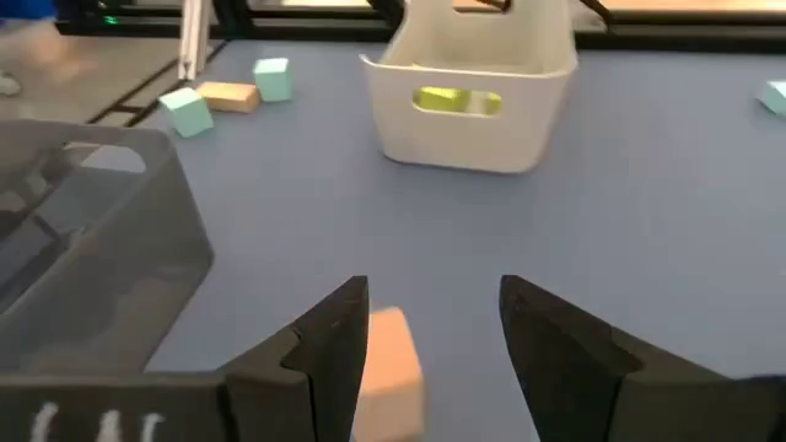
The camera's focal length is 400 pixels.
In a 1x2 grid whose cells are indexed by increasing x, which cell contains the salmon-orange bar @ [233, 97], column 1 or column 0?
(a) column 1
(b) column 0
(b) column 0
Seen from the wrist camera, if the block @ [184, 103] were carried over to a box held by the gripper, which way would the block @ [184, 103] move, left or right?
(a) right
(b) left
(a) right
If you covered the half of the photo that doesn't show the salmon-orange bar, which half would stay visible, right or left?
(a) right
(b) left
(b) left
